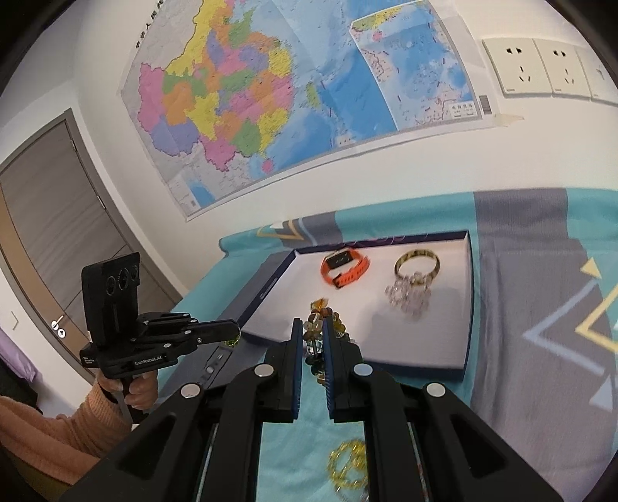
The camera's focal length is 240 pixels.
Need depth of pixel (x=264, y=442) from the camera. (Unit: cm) 19.1 cm
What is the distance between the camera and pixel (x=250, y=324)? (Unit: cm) 34.2 cm
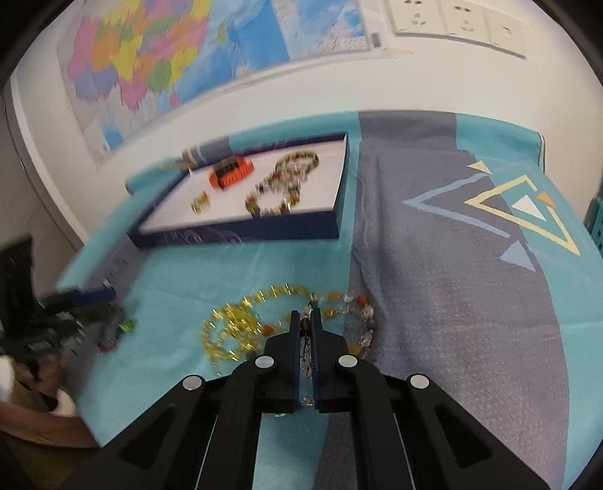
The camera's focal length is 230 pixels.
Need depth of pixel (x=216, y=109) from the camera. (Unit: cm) 37.1 cm
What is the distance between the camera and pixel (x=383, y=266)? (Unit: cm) 15.9 cm
